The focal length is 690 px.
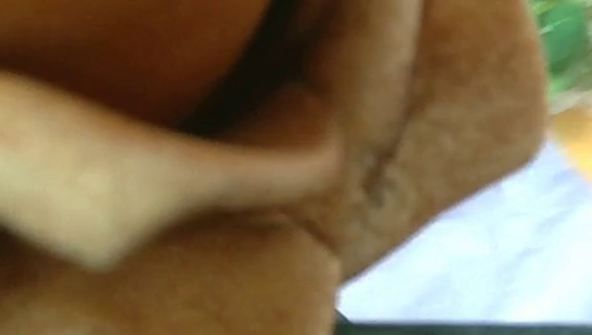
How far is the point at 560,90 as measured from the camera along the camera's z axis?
501 mm

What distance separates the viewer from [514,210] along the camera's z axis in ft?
1.65

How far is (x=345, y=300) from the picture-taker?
0.49 meters

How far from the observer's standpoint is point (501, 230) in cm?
49.7

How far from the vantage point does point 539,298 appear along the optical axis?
0.45m

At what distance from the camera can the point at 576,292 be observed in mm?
449

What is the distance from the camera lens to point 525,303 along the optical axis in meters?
0.45

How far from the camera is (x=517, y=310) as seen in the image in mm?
452
